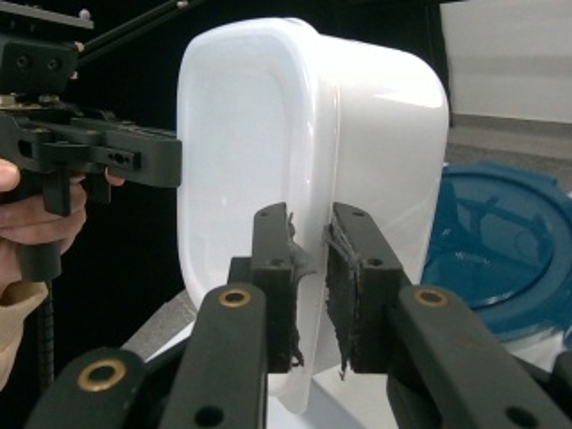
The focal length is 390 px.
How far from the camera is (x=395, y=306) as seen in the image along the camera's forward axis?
2.89 inches

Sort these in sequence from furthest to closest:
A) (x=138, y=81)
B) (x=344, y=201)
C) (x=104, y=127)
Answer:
(x=138, y=81), (x=104, y=127), (x=344, y=201)

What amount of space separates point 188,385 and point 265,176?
0.337 ft

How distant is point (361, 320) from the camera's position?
0.08m

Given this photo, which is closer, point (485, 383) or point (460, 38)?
point (485, 383)

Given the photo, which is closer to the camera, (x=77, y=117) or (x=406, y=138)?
(x=406, y=138)

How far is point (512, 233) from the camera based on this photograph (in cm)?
23.0

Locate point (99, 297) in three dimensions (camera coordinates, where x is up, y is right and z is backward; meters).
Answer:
(-0.277, -0.621, -1.273)

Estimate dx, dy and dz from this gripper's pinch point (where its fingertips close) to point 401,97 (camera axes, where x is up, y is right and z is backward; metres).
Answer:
(0.044, 0.031, -0.014)

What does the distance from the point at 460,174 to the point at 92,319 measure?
132.5cm

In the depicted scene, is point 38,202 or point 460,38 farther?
point 460,38

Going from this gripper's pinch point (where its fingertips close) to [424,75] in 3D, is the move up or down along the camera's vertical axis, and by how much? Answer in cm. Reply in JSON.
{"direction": "up", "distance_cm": 5.6}

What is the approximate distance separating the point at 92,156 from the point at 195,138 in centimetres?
5.6

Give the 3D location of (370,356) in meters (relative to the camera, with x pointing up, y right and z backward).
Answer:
(-0.029, 0.017, -0.080)

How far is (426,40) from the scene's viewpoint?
1.59m

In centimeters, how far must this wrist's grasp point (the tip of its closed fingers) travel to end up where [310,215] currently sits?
0.8

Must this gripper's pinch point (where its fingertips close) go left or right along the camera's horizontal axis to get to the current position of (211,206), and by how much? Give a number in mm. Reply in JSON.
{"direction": "left", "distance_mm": 41}

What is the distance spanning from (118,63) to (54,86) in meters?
0.89

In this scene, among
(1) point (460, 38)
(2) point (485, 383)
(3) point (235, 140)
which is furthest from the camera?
(1) point (460, 38)

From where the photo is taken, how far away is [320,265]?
110 mm

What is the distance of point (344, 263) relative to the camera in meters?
0.09

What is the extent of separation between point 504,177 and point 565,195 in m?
0.04

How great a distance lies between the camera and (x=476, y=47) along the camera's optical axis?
1.50 m

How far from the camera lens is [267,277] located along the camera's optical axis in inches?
2.96

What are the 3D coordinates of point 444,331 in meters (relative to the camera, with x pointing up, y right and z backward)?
(-0.018, 0.025, -0.061)

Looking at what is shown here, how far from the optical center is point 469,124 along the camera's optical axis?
195.9 centimetres

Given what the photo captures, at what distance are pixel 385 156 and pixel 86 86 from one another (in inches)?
41.87
